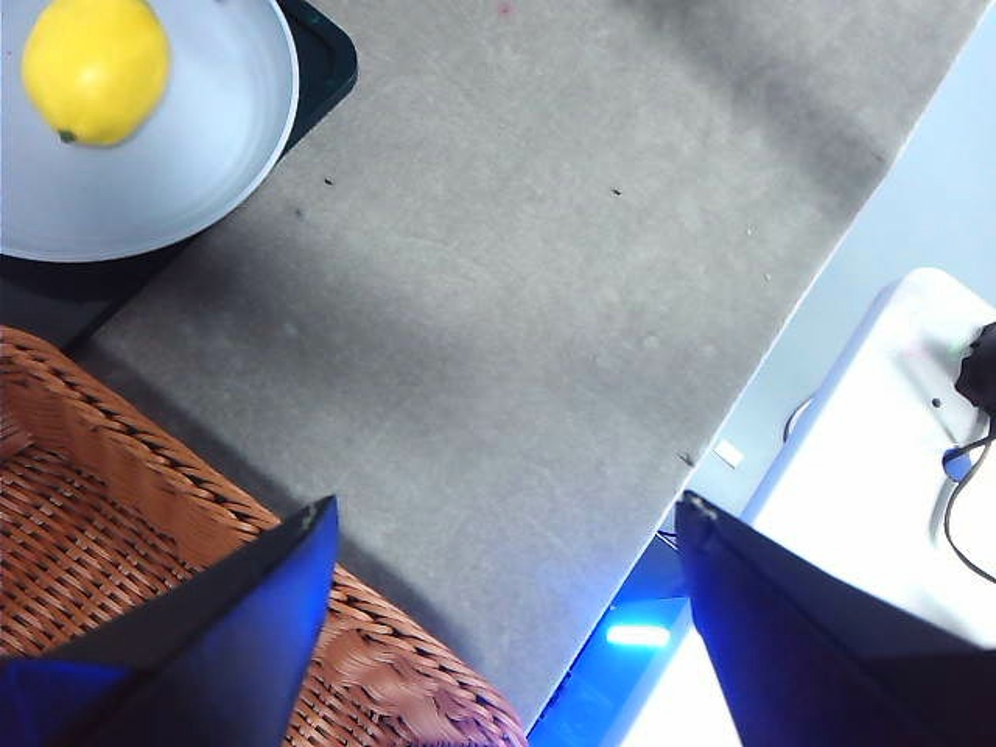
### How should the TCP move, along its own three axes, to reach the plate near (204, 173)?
It's 15.9 cm to the left, 4.0 cm up and 27.0 cm forward in the gripper's frame.

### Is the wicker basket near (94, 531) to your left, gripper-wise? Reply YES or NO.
YES

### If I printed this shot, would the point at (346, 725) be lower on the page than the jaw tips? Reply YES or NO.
YES.

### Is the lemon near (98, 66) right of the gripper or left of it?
That's left.

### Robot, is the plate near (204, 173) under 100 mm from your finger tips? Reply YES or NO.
NO

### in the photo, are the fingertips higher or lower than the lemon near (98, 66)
In the photo, the fingertips appear lower than the lemon near (98, 66).

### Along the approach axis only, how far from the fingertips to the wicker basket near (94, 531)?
Approximately 15.8 cm.

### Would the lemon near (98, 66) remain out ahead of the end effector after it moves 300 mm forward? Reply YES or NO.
NO

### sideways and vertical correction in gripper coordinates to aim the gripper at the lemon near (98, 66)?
Aligning the claw with the lemon near (98, 66) in gripper coordinates takes 19.0 cm to the left and 9.1 cm up.

